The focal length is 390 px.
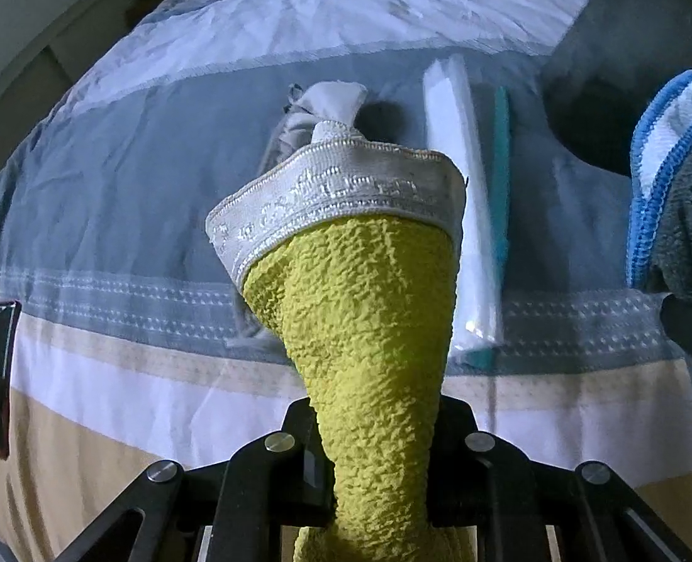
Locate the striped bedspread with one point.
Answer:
(120, 174)

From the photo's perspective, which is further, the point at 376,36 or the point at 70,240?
the point at 376,36

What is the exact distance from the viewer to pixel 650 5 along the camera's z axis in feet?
0.468

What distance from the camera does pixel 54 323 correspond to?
0.849ft

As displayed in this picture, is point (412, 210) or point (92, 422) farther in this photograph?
point (92, 422)

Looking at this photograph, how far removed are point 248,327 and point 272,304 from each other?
0.148 meters

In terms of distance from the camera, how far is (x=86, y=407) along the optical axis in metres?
0.221

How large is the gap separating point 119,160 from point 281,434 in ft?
1.271

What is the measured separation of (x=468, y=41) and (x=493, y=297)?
12.82 inches

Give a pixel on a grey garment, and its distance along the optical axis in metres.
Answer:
[306, 119], 0.273 metres

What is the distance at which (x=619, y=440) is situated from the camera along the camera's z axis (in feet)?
0.525

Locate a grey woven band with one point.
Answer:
[351,180]

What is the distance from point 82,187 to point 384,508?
16.78 inches

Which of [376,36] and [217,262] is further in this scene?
[376,36]

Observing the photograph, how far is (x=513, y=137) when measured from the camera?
0.270 m

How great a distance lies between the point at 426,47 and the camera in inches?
13.99

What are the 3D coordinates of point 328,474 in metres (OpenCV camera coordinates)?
(-0.004, 0.040, 0.074)

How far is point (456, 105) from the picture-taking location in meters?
0.249

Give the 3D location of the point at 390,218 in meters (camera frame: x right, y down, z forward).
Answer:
(0.010, -0.014, 0.086)

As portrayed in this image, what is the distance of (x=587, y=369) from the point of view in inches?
7.19
